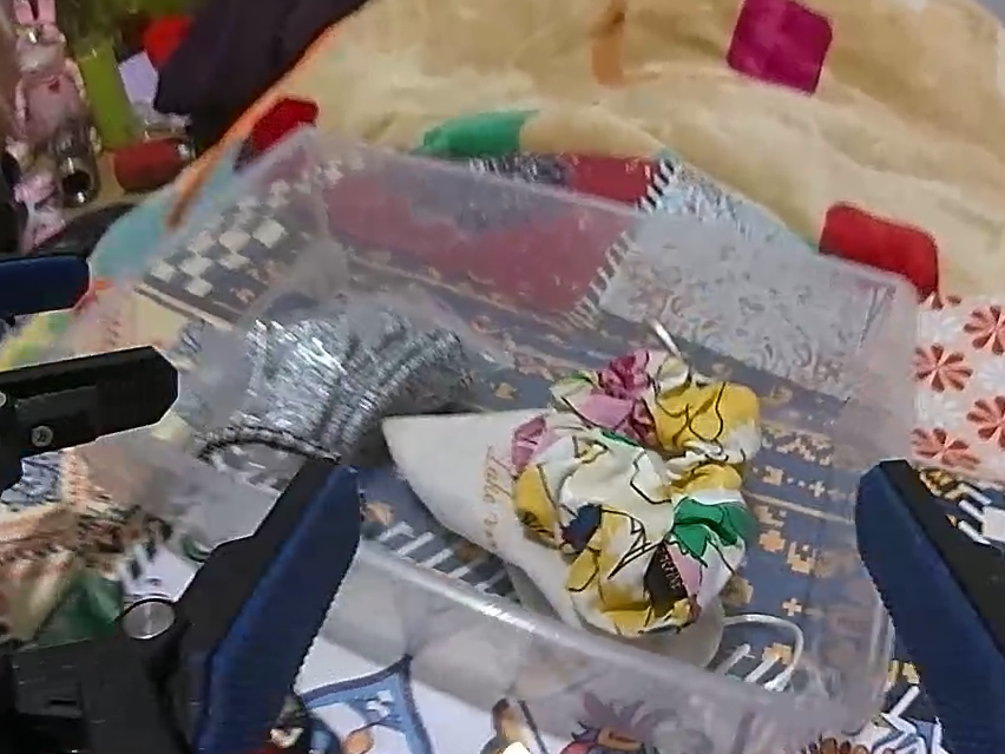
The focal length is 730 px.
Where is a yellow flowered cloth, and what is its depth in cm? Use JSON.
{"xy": [626, 479], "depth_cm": 17.8}
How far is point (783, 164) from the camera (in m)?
0.512
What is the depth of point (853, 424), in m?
0.248
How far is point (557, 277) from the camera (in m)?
0.292
